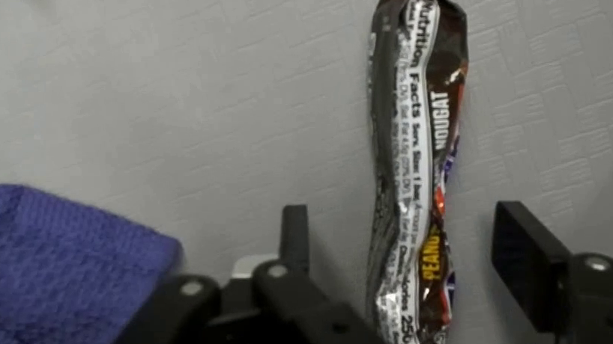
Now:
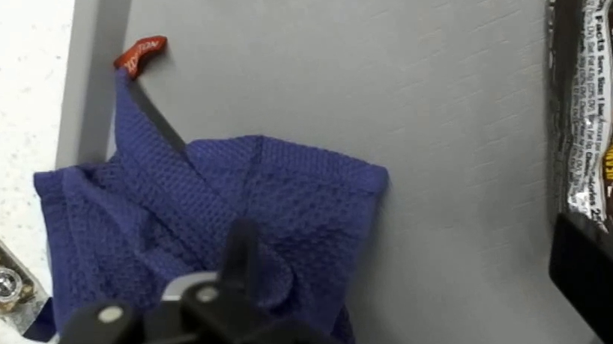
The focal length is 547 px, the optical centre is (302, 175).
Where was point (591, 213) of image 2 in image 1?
[401, 321]
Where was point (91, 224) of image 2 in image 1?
out of view
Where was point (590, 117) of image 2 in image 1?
[405, 201]
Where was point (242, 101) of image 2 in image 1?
[4, 139]
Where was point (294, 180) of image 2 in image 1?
[55, 248]
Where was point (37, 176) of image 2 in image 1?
out of view
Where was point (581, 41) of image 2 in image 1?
[394, 103]
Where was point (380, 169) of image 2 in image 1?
[169, 241]
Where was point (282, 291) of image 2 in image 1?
out of view
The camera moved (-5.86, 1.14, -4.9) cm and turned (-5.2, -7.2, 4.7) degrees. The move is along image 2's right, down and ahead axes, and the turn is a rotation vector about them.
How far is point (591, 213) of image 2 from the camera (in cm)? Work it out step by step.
In image 1: (401, 321)
Lens distortion: small
Without the rotation = (401, 321) rotated by (5.2, 7.2, -4.7) degrees = (481, 261)
Parallax in x = 481 - 591 = -110 px
Pixels from centre = 481 - 302 = 179 px
Depth = (focal length * move right - pixels from centre * move ahead) / parallax = (547 * (-5.86) - 179 * (-4.9)) / (-110) = (-3205.42 - (-877.1)) / (-110) = -2328.32 / (-110) = 21.2 cm
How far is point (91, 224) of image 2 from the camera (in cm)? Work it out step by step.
In image 1: out of view, so can't triangulate
Depth ~ 25.0 cm
